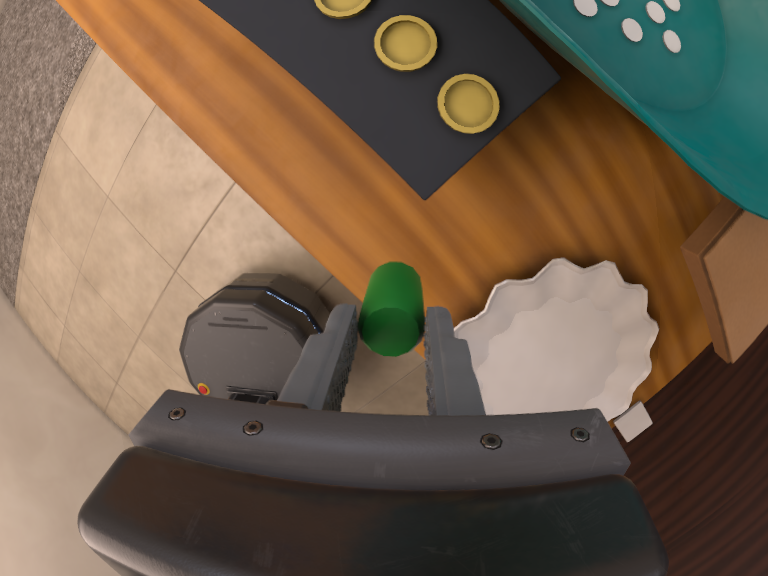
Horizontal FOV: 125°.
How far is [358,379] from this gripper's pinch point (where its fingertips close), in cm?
118.8

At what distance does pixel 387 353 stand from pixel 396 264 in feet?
0.188

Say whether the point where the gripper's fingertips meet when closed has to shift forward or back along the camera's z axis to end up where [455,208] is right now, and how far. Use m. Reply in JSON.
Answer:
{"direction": "forward", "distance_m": 0.152}

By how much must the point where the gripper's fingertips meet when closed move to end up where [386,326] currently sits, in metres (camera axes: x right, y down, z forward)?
(-0.002, 0.000, -0.007)

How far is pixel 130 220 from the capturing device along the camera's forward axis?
111.2 centimetres

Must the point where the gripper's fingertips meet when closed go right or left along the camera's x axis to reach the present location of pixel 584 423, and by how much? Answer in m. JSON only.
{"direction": "right", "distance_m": 0.042}

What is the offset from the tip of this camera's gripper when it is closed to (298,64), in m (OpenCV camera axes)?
(-0.063, -0.174, 0.045)

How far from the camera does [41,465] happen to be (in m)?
1.045

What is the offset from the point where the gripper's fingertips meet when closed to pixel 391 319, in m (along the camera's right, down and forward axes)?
(0.000, -0.003, -0.009)

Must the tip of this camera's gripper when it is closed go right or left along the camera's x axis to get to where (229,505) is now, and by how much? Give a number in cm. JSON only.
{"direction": "left", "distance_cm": 3.0}

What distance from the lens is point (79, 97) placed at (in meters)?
0.916

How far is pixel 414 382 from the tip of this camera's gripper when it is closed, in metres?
1.181

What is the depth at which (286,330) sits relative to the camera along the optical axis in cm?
93.7

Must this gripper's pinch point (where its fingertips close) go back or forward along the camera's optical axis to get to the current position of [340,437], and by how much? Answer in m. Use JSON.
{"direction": "back", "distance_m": 0.095}

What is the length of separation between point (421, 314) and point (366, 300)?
0.090 feet

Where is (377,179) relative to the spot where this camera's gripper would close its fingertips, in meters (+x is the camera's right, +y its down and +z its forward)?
(-0.009, -0.115, 0.146)

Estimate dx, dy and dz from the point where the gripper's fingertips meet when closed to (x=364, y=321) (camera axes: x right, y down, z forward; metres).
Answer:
(-0.012, -0.002, -0.007)

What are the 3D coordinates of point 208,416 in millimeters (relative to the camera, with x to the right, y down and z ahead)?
(-40, 30, 71)

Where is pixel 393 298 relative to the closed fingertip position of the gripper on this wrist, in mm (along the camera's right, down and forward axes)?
(1, -12, -7)

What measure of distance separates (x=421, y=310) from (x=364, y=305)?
0.026 meters
